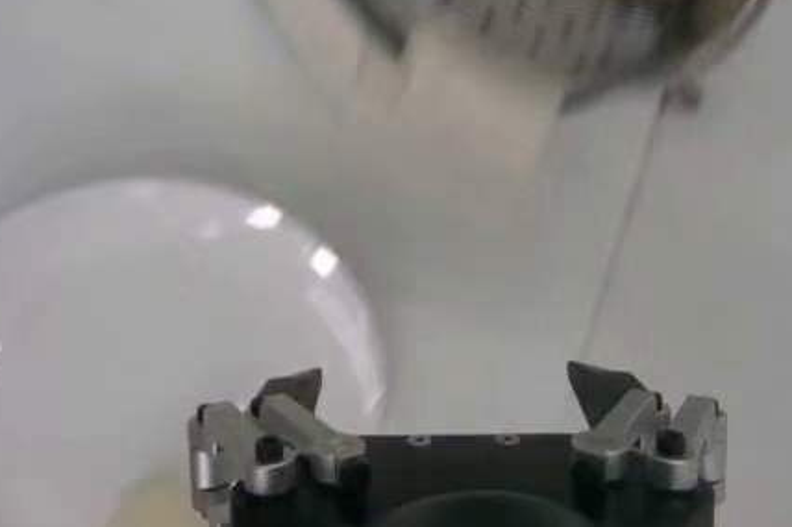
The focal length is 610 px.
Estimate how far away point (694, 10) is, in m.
0.367
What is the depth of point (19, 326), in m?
0.382
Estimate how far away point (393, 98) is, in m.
0.335
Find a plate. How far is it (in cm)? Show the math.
Position in the image: (143, 294)
Opposite edges: (22, 208), (151, 474)
Apparent size = sqrt((151 - 22)^2 + (474 - 208)^2) = 296 px
True size ≈ 19.7 cm
Distance from the camera = focal length * true size / apparent size = 610 * 19.7 / 296 = 40.6 cm
